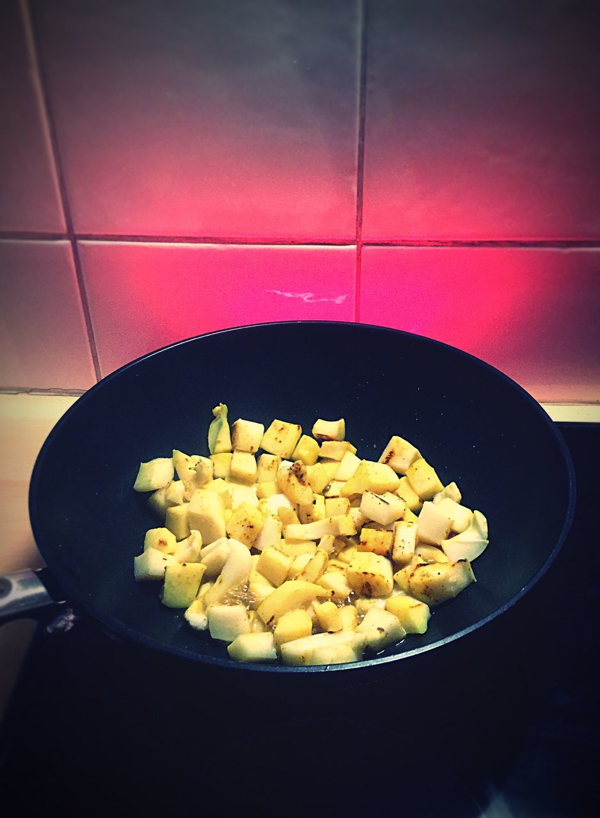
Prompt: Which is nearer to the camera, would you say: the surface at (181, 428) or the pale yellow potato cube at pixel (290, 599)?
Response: the pale yellow potato cube at pixel (290, 599)

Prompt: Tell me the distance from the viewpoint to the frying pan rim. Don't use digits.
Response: thirty-one centimetres

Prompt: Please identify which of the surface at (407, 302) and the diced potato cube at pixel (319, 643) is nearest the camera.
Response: the diced potato cube at pixel (319, 643)

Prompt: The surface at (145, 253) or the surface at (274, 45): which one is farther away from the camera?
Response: the surface at (145, 253)

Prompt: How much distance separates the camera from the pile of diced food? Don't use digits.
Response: forty-three centimetres

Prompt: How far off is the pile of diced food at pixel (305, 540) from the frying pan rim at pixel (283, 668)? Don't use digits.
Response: twelve centimetres

